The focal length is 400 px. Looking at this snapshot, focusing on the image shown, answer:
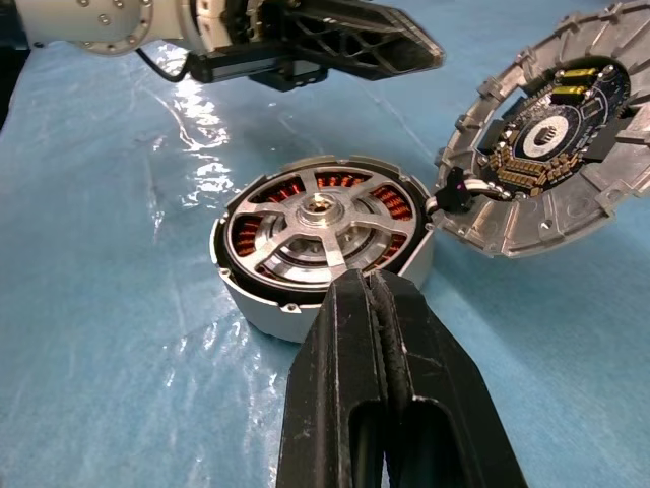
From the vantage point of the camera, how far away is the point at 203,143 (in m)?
0.297

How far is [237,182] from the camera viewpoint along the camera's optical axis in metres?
0.255

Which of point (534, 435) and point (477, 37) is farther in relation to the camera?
point (477, 37)

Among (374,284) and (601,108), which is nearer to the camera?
(374,284)

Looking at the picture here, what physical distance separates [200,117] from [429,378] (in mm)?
318

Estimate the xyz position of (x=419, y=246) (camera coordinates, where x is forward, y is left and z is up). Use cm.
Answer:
(14.4, -3.5, 0.0)

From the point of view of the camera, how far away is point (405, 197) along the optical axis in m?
0.169

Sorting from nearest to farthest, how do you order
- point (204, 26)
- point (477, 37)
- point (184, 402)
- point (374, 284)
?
1. point (374, 284)
2. point (184, 402)
3. point (204, 26)
4. point (477, 37)

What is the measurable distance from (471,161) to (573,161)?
1.48 inches

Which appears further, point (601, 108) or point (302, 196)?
point (302, 196)

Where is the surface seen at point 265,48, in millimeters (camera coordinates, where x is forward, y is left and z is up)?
(183, 26, 92)

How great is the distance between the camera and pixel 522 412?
0.443 ft

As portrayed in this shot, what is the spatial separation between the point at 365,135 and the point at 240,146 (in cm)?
8.9

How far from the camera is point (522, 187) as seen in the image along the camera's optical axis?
5.27 inches

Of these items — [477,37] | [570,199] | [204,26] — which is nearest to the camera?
[570,199]

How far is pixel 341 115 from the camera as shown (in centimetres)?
29.3

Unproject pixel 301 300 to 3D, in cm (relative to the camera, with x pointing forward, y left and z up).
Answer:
(13.9, 0.7, -1.8)

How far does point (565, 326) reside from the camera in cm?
15.3

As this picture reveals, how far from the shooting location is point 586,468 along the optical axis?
12.1 cm

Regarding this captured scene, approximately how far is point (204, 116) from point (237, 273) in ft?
0.740

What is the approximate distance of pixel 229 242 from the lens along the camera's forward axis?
0.157 meters

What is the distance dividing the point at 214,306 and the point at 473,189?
12.3 centimetres

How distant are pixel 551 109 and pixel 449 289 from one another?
3.14 inches
